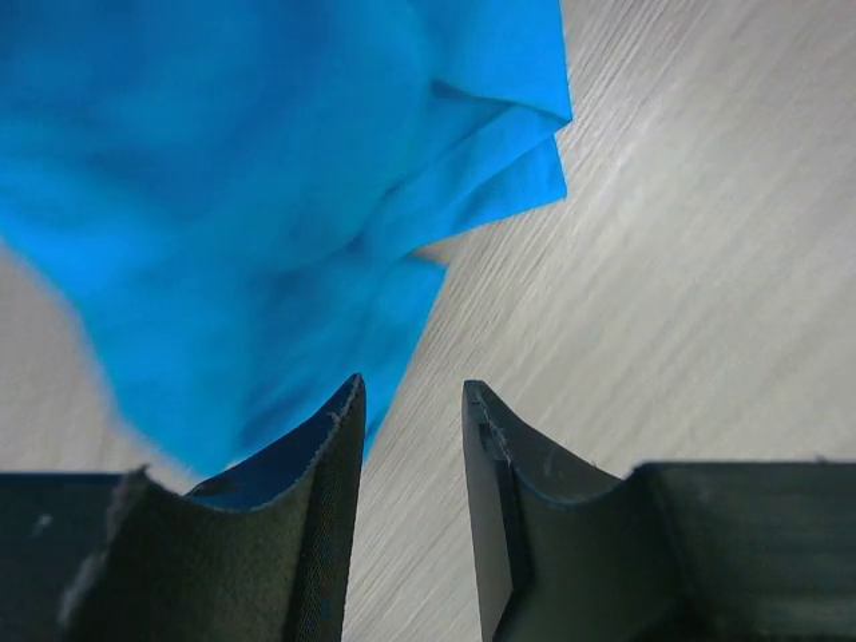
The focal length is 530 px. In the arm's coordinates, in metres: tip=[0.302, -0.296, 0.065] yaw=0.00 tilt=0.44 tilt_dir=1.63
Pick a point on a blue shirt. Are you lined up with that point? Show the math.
Blue shirt: at (268, 174)
Going straight down, the gripper lands at: (422, 316)
Offset right in the image ≈ -0.050 m
Offset up in the image ≈ 0.052 m
Image right, in the arm's axes = (cos(yaw), sin(yaw)) = (cos(0.00), sin(0.00)) = (1.000, 0.000)
Image up, in the arm's axes = (-sin(yaw), cos(yaw)) = (0.000, 1.000)
Move = offset right × image right + offset up × image up = -0.050 × (1.000, 0.000) + 0.052 × (0.000, 1.000) = (-0.050, 0.052) m
Goal = tip + move = (0.302, -0.296) + (-0.050, 0.052) = (0.252, -0.244) m
Distance to move = √((-0.050)² + 0.052²) = 0.072 m
Lined up (within 0.02 m)? 0.072 ≥ 0.02, so no
